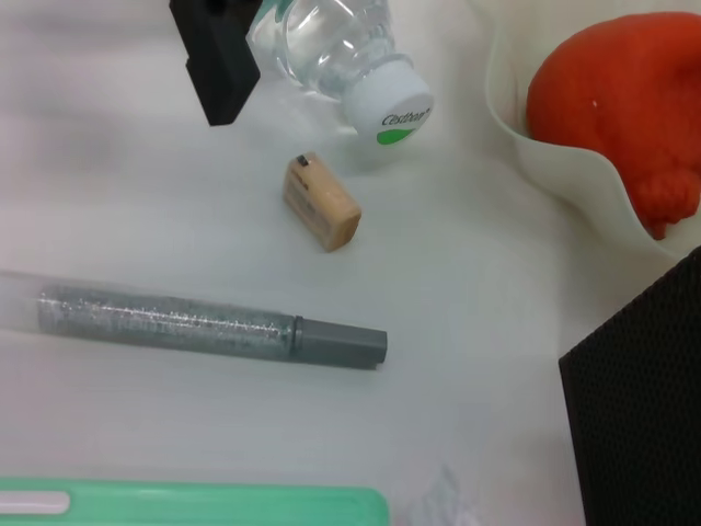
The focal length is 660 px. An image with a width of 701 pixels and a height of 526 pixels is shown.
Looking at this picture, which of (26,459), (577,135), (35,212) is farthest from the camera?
(577,135)

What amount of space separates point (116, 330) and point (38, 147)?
0.08 meters

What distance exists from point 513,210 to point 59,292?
180 millimetres

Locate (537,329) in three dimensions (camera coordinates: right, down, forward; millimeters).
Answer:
(69, 25, 256)

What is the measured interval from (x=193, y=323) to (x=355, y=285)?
0.208ft

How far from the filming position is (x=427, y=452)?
22.2cm

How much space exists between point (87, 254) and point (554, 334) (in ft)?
0.57

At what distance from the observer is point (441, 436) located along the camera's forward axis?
0.740 feet

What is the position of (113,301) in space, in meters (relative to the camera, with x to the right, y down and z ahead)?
(-0.078, 0.012, 0.212)

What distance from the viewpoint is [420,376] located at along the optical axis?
0.772 feet

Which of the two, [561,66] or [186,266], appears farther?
[561,66]

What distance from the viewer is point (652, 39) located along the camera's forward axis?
0.26m

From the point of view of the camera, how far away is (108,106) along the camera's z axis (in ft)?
0.87

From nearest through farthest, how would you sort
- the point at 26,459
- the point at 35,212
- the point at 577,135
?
the point at 26,459 < the point at 35,212 < the point at 577,135

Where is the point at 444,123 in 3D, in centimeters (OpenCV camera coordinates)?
(3.9, -6.4, 30.2)

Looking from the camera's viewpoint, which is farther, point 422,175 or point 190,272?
point 422,175

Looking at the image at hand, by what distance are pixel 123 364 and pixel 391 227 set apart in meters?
0.11

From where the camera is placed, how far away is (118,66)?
0.907 feet

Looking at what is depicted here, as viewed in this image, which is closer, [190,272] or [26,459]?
[26,459]

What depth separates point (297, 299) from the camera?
239mm

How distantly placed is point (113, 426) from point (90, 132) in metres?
0.12

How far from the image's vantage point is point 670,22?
10.26 inches

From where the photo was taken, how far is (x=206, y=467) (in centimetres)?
20.4
